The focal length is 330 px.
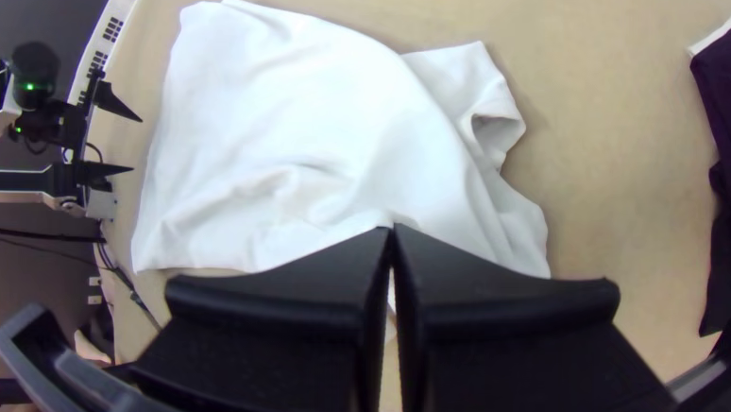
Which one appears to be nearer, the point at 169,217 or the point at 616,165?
the point at 616,165

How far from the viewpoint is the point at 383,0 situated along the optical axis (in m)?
0.284

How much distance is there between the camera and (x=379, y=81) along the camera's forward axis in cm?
25.6

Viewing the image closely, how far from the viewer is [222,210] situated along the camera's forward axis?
329 mm

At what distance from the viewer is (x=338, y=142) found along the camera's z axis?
0.273 meters

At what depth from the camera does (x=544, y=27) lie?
0.224 meters

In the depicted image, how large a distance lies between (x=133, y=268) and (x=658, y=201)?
681 millimetres

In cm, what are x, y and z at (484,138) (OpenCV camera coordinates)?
(9.4, -5.2, 24.1)

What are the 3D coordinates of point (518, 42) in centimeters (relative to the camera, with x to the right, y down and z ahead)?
(13.3, -13.9, 23.4)

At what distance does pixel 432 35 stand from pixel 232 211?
26.6 cm

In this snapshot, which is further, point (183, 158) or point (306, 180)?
point (183, 158)

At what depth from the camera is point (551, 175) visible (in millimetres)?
226

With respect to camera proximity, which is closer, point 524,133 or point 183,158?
point 524,133

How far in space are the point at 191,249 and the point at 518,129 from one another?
14.89 inches

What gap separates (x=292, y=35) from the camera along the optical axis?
11.87 inches

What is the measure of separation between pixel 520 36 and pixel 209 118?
0.357 meters

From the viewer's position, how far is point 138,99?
461 mm

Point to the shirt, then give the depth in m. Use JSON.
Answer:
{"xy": [298, 100], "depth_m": 0.298}
